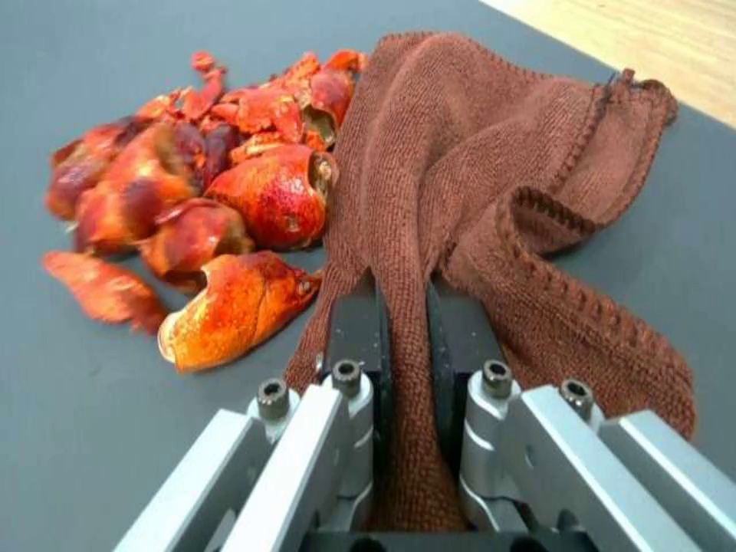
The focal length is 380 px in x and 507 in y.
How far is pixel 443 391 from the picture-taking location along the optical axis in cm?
9.7

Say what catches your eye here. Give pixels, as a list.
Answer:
- shrimp (195, 203)
- towel (491, 208)

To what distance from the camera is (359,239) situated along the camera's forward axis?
140 mm

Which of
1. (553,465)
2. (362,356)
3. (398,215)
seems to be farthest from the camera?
(398,215)

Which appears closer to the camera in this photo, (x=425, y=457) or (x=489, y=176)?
(x=425, y=457)

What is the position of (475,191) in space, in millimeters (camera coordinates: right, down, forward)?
(42, -27, 145)

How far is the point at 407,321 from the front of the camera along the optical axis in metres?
0.113

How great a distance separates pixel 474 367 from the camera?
91mm

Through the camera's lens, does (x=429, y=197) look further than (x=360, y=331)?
Yes

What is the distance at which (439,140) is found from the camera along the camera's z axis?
0.503 ft

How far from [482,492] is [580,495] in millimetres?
32

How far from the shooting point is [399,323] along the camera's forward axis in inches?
4.48

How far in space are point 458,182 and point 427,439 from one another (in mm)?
77

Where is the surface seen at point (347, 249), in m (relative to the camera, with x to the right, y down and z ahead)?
(-0.008, -0.010, 0.145)

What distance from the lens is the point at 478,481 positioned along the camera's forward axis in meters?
0.090

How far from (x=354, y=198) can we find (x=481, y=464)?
0.301 ft

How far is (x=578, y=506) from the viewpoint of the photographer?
6.2 centimetres

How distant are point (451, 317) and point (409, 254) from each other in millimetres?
24
